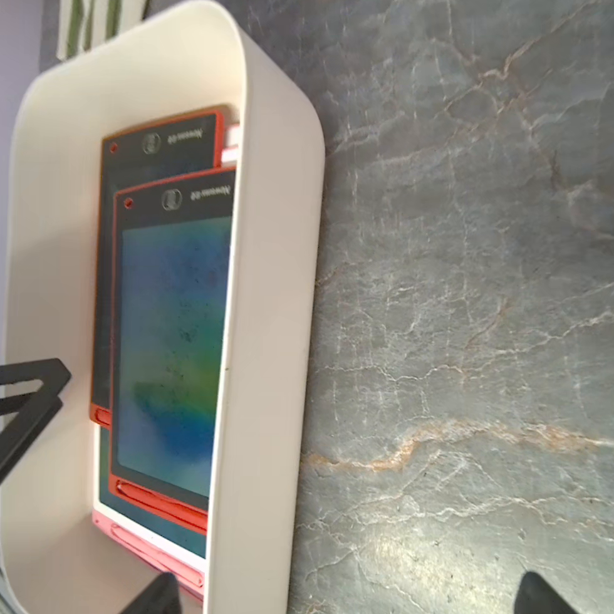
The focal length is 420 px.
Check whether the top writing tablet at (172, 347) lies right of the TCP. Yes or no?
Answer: no
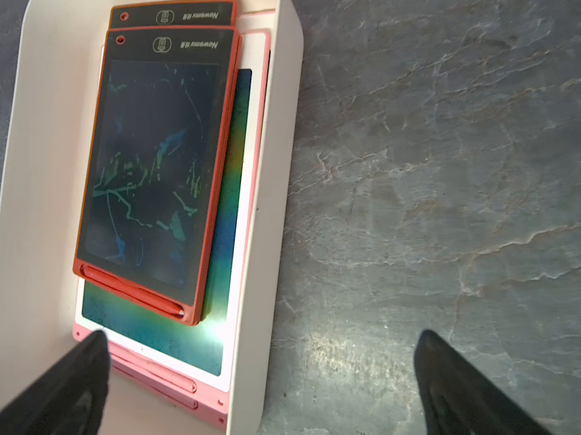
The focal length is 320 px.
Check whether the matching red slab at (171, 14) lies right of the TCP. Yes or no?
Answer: no
